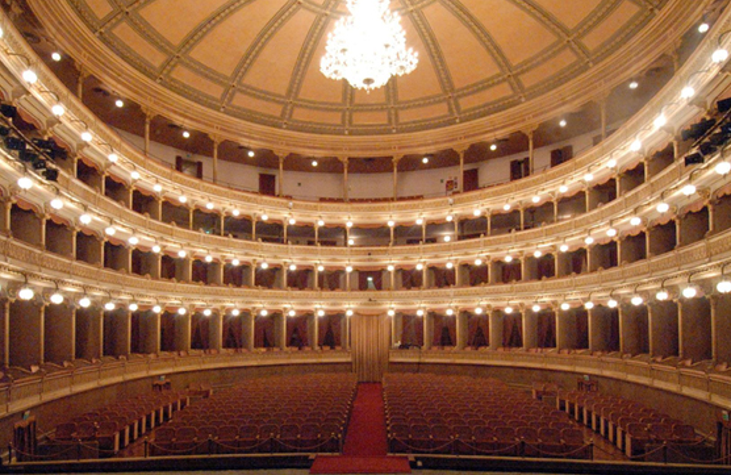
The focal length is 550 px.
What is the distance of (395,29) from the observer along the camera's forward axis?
18.1 m

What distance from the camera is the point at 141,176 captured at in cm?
2595

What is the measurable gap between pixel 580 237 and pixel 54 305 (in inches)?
886

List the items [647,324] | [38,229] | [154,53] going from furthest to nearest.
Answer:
1. [154,53]
2. [647,324]
3. [38,229]

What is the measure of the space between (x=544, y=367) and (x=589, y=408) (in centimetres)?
922

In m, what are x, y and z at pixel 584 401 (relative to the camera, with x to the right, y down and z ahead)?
(7.24, 5.43, 18.17)

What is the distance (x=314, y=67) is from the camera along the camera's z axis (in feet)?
103

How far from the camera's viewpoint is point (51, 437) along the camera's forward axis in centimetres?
1495

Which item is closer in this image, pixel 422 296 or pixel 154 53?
pixel 154 53

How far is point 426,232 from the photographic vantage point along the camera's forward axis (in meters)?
37.2

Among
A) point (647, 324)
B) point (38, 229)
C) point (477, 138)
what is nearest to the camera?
point (38, 229)

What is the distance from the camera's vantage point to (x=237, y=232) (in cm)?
3572

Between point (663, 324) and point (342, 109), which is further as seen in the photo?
point (342, 109)

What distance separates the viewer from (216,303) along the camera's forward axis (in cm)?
2973

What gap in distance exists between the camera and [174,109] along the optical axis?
29.5 m

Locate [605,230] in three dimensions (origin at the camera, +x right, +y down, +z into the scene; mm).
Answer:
(10476, -289, 23952)

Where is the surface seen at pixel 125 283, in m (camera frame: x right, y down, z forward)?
(-10.25, 1.96, 23.45)

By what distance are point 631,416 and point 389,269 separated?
67.4 feet

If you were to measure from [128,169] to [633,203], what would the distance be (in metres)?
21.6

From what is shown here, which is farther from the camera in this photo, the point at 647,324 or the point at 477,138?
the point at 477,138

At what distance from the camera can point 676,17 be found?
2160cm

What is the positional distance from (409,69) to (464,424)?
474 inches

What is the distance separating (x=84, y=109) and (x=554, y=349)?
77.7 feet
